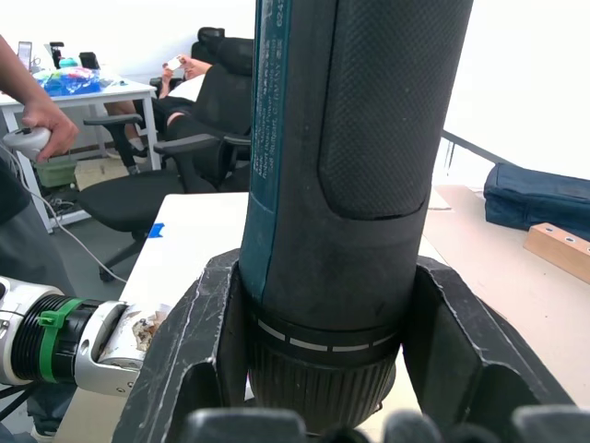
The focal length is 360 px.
Less than 400 mm between the lens and the point at 32,89?

no

What's the depth to the point at 277,188? Reply in plain English.

The point at 277,188 appears at a camera distance of 64 mm.

How far does the point at 420,337 sit from the point at 477,223? Reply in plain English.

The actual distance between the point at 477,223 and the point at 420,337 is close to 547 mm.

Please estimate how far the point at 277,188 lies from the point at 242,316. Reply in plain English.

Measured point to point, the point at 277,188 and the point at 242,316 are 31 mm apart.

What is the true 3D distance from the point at 32,89 to the point at 68,343? Reply in plain English.

The Euclidean distance from the point at 32,89 to the point at 68,343 measures 575 mm.

Distance from camera: which is greater, the point at 68,343 or the point at 420,337? Reply in plain English.

Between the point at 420,337 and the point at 68,343, the one that lies farther from the camera is the point at 68,343.

